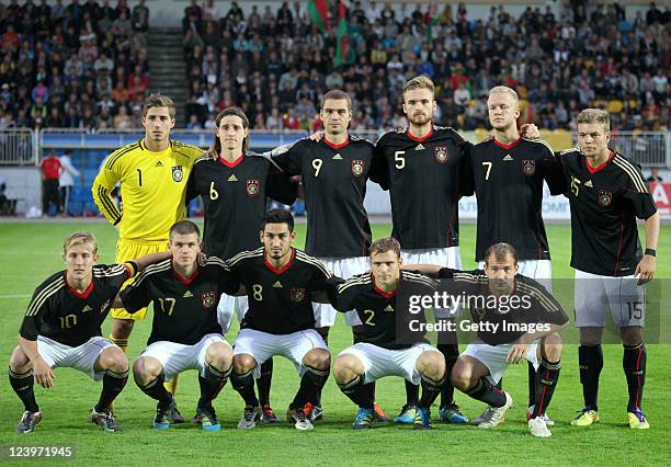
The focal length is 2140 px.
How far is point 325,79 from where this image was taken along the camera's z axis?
58.7 meters

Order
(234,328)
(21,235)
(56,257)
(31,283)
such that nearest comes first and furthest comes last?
(234,328) < (31,283) < (56,257) < (21,235)

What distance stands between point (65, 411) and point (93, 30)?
4611 centimetres

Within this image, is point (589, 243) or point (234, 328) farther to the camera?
point (234, 328)

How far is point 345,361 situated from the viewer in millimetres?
13367

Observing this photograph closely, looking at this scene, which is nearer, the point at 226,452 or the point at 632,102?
the point at 226,452

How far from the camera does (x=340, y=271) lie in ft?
48.5

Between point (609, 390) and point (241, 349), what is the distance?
11.0 ft

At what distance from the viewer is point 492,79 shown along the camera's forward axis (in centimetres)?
5975

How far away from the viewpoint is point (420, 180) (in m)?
14.5

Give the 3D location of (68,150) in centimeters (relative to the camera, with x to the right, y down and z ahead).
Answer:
(-641, -199, 5141)

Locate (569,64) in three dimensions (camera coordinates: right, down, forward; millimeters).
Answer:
(6743, -4879, 61625)

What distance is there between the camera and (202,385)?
13.6m

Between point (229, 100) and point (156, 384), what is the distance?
141 ft

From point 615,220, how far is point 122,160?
3826 mm

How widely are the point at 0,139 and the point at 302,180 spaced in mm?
37508

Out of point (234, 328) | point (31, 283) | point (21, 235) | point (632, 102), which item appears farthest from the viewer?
point (632, 102)

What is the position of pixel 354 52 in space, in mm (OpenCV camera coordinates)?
(543, -5137, 60562)

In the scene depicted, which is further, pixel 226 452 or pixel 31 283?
pixel 31 283

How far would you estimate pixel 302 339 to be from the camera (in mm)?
13977

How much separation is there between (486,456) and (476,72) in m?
49.0

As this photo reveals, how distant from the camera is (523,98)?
5847 centimetres

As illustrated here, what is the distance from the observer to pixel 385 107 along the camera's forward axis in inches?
2211
